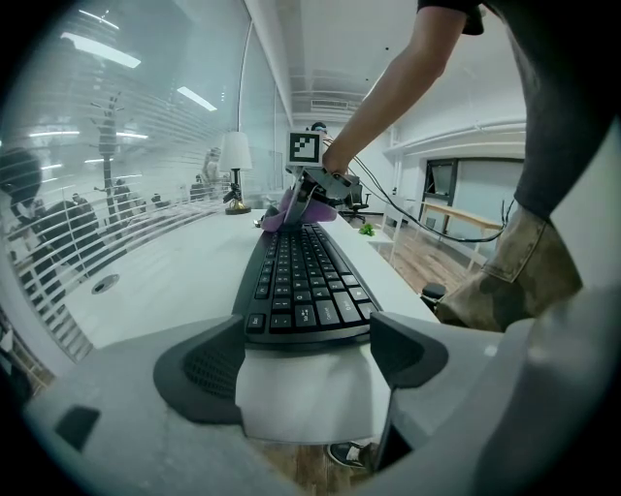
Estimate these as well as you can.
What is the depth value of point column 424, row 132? From the viewpoint of this photo, point column 424, row 132 is 246.0 cm away.
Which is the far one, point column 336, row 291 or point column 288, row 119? Between point column 336, row 291 and point column 288, row 119, the object deeper in the scene is point column 288, row 119.
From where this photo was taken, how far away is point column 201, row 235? Along the camera's viewing axis, point column 201, row 235 is 36.8 cm out.
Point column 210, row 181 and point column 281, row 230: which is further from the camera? From the camera's viewpoint, the farther of point column 210, row 181 and point column 281, row 230 is point column 210, row 181.
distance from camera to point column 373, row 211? The z-distance from the camera to point column 373, row 211 is 429.4 cm.
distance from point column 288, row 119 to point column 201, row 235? The distance separating point column 288, row 119 and point column 201, row 235 is roughly 347.9 cm.
